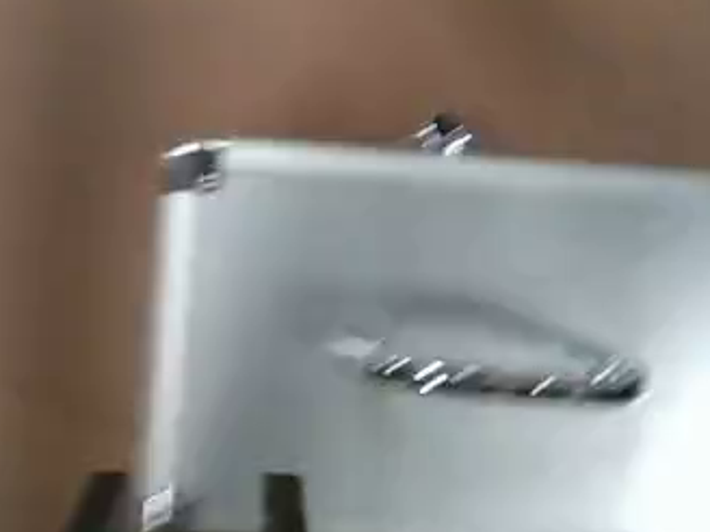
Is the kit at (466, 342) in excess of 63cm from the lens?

No

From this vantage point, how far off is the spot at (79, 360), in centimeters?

45.8cm

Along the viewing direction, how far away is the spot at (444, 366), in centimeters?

36.3cm

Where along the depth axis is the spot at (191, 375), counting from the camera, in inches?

13.6in

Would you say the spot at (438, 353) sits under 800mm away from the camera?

Yes

